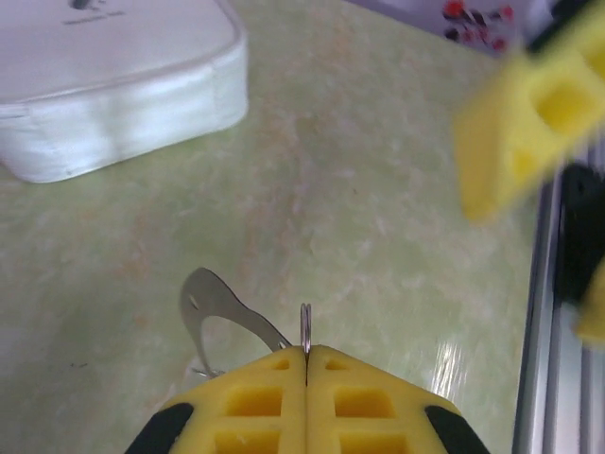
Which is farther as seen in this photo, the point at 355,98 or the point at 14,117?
the point at 355,98

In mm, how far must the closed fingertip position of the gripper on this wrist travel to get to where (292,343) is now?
224

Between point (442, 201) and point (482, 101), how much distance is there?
0.337 meters

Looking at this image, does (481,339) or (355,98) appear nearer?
(481,339)

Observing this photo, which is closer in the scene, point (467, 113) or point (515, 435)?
point (467, 113)

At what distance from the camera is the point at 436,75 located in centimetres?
52.1

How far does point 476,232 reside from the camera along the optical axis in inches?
15.48

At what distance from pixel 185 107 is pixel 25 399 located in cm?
27.4

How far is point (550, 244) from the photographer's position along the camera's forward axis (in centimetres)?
39.6

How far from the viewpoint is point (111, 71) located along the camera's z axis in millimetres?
315

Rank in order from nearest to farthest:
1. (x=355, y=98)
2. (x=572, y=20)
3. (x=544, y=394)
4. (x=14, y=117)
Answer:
(x=572, y=20)
(x=14, y=117)
(x=544, y=394)
(x=355, y=98)

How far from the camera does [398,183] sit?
41.3cm

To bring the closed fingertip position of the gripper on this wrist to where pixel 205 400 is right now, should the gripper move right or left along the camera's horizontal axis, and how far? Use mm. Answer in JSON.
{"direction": "left", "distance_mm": 18}

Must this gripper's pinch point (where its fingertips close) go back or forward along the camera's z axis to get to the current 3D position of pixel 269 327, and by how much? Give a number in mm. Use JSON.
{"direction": "forward", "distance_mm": 218}

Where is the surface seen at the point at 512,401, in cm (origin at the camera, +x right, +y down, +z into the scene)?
(17.7, 14.8, 31.0)

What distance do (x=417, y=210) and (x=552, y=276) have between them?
0.498 feet

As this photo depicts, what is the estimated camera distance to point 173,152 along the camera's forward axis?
15.46 inches

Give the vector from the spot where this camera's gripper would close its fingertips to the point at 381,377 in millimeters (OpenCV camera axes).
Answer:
(15, 0, -22)

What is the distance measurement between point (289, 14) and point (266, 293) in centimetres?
43.3

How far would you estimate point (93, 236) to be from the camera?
1.097ft

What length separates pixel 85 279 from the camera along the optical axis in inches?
12.39

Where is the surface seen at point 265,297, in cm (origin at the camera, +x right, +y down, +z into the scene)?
(-3.3, 6.2, 32.8)

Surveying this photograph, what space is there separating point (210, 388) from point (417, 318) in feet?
0.975

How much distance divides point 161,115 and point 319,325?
0.246 metres

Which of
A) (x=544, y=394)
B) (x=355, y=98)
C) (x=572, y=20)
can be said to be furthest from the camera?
(x=355, y=98)

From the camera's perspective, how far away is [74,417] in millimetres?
265

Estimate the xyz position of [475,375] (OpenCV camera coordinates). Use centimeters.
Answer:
(14.8, 12.8, 31.7)
